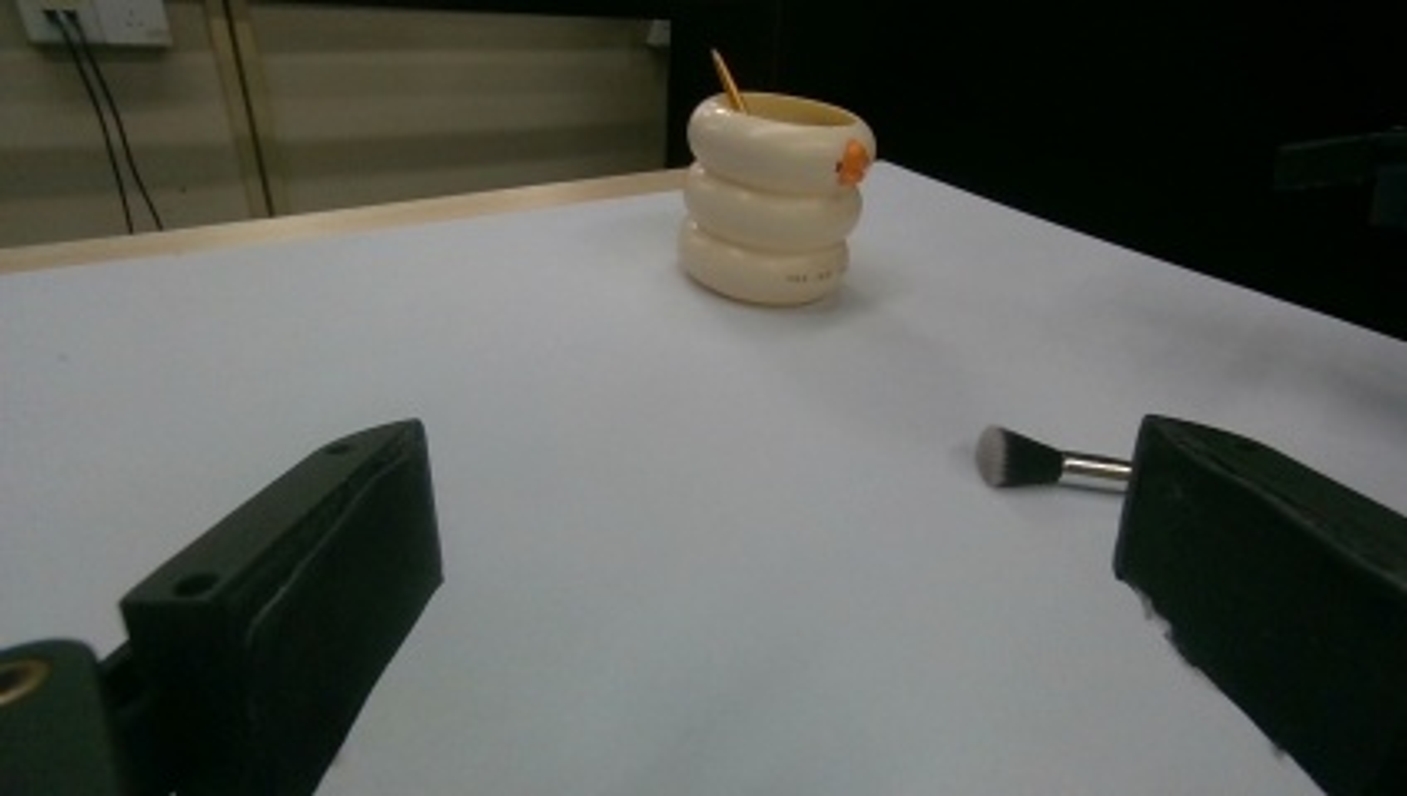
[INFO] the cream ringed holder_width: 9 centimeters
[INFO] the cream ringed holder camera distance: 37 centimeters
